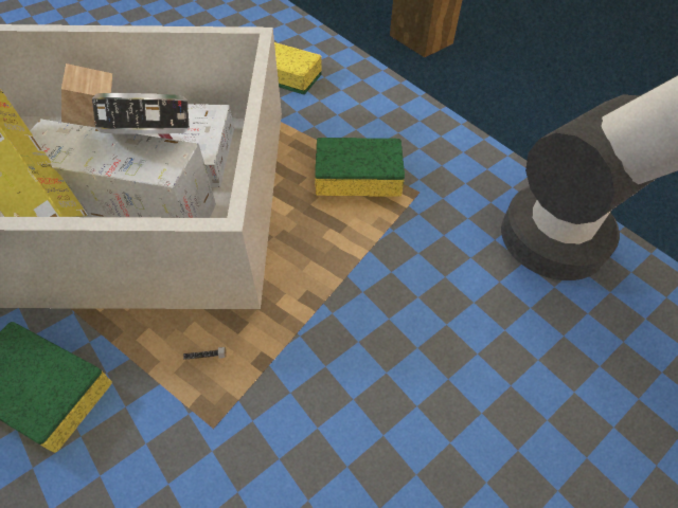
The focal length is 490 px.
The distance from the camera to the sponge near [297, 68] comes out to 661 millimetres.
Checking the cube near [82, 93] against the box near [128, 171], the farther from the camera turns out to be the cube.
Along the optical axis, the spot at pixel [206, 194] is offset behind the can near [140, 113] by 84 millimetres.
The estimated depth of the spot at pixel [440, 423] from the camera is 409 millimetres.
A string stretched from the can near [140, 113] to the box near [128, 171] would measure 56 millimetres.
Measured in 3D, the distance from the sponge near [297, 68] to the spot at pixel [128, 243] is 383 millimetres.
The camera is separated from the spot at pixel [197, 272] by 421 millimetres.
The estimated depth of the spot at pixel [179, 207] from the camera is 463 millimetres.
